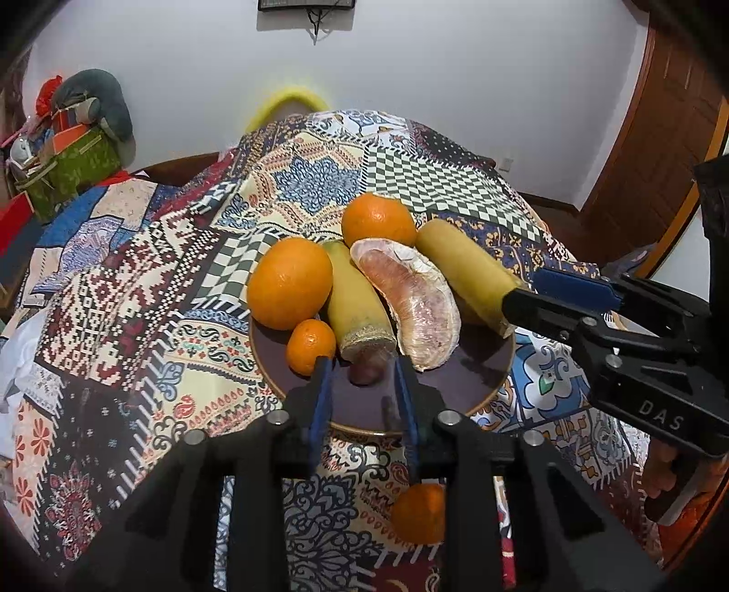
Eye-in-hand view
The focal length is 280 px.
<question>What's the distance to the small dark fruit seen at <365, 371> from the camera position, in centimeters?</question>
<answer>Roughly 16.7 cm.</answer>
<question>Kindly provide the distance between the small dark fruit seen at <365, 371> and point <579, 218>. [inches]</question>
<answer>Straight line: 92.8 in.</answer>
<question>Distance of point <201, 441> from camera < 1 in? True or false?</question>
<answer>False</answer>
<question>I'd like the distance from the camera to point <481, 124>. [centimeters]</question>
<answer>Looks like 124.5 cm.</answer>
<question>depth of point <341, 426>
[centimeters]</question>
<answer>About 13.2 cm from the camera.</answer>
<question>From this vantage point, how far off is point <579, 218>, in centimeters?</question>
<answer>Around 168.3 cm.</answer>
